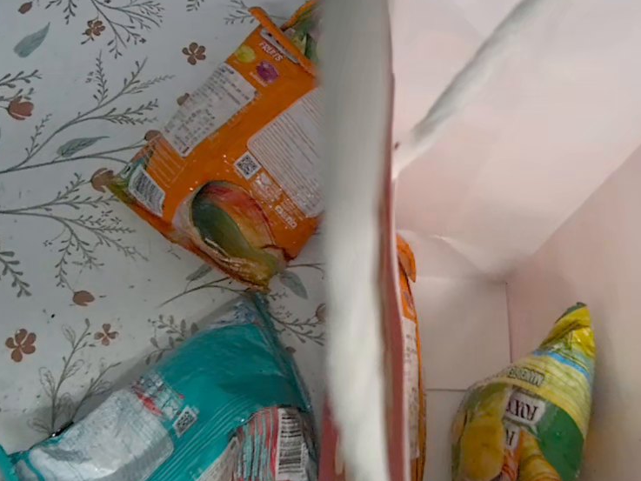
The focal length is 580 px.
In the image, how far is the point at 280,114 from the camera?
0.361 metres

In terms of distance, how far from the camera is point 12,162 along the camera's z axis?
1.351 ft

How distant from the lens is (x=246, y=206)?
14.16 inches

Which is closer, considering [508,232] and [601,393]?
[601,393]

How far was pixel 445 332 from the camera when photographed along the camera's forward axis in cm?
35.4

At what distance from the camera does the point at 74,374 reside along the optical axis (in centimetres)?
36.5

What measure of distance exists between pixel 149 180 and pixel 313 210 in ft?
0.328

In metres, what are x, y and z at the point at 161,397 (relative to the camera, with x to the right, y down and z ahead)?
(-0.080, 0.077, 0.322)

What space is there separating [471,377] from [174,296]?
0.621 ft

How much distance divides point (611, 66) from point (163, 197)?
0.855 feet

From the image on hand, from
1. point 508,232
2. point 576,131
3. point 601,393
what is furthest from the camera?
point 508,232

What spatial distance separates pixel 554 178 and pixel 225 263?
0.192 metres

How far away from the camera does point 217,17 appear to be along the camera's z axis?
1.493 ft

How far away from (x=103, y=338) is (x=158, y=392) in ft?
0.219

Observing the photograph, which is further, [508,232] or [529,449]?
[508,232]

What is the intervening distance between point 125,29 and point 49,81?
6.2 cm

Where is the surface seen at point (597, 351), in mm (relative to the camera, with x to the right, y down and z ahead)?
(136, 51, 268)

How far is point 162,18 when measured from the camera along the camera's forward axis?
1.486 ft

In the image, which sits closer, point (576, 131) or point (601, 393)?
point (576, 131)

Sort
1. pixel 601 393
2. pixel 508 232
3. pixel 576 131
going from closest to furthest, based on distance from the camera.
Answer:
pixel 576 131
pixel 601 393
pixel 508 232

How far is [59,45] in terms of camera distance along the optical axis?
17.44 inches

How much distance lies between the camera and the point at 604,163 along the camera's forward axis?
250mm

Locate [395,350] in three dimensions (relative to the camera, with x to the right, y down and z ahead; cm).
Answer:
(1.4, 1.8, 10.3)
